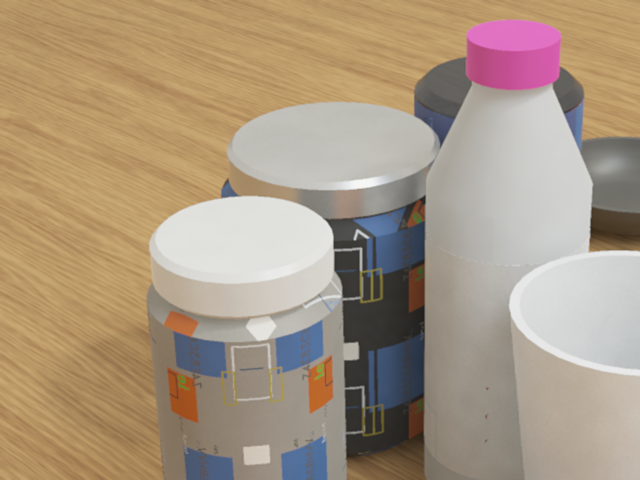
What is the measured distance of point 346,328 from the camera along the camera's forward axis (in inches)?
20.37

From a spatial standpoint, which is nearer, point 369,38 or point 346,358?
point 346,358

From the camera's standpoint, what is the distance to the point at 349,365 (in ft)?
1.721

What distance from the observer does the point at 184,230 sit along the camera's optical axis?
1.435 ft

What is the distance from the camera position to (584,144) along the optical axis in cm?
75.1

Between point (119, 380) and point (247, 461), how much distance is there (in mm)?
179

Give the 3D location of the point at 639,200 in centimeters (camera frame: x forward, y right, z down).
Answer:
(73.3, 16.2, -2.0)

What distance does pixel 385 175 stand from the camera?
1.643 feet

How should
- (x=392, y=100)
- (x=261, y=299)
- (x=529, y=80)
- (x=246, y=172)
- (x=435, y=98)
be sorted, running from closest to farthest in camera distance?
(x=261, y=299) < (x=529, y=80) < (x=246, y=172) < (x=435, y=98) < (x=392, y=100)

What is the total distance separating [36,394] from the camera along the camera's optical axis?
59.6 centimetres

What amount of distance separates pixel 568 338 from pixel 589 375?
6.5cm

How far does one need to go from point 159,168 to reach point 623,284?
1.242ft

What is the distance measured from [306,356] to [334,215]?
85 mm

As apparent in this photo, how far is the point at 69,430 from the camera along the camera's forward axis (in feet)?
1.876

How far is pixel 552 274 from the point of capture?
462 mm

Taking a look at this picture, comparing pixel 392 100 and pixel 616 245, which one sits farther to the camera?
pixel 392 100

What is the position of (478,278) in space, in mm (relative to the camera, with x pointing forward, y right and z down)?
(475, 52, 13)

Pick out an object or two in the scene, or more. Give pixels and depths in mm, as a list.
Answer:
- bottle (491, 241): 467 mm
